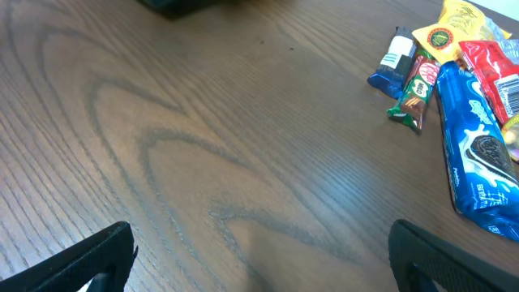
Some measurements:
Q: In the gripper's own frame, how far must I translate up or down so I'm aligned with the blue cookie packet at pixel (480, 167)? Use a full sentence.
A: The up/down offset of the blue cookie packet at pixel (480, 167) from the tool axis, in the end effector's frame, is 3.1cm down.
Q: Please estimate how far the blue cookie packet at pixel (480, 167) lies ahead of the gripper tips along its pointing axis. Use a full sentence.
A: Only counting the approach direction, the blue cookie packet at pixel (480, 167) is forward of the fingertip plane by 11.0cm.
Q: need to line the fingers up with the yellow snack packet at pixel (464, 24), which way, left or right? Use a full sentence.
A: With the gripper as reference, the yellow snack packet at pixel (464, 24) sits to the right.
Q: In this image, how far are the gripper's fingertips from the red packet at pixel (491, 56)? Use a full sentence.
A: Measured from the fingertips, the red packet at pixel (491, 56) is 35.4cm away.
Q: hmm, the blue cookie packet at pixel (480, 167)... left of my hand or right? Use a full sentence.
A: Relative to the end effector, the blue cookie packet at pixel (480, 167) falls on the right.
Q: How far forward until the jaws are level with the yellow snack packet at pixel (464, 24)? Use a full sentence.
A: Along the tool axis, the yellow snack packet at pixel (464, 24) sits beyond the tool tip by 29.8cm.
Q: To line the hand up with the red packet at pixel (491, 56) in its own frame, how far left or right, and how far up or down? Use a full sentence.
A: The in-plane displacement from the gripper axis to the red packet at pixel (491, 56) amounts to 26.0cm to the right and 4.0cm up.
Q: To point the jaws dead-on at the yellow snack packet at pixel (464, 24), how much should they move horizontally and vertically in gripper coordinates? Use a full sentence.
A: The in-plane displacement from the gripper axis to the yellow snack packet at pixel (464, 24) amounts to 26.3cm to the right and 7.3cm up.
